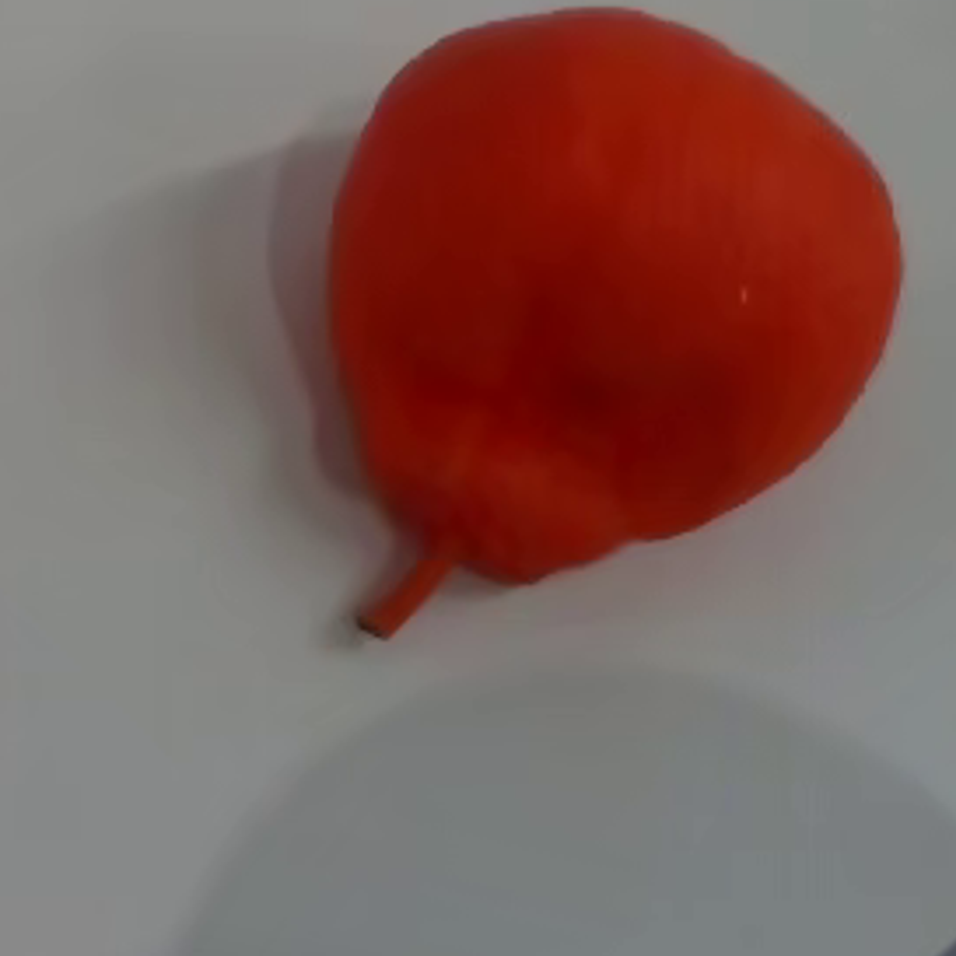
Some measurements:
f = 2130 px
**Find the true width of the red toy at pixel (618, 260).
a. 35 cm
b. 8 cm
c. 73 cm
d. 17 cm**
b

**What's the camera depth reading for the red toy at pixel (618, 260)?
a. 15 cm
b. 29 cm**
b

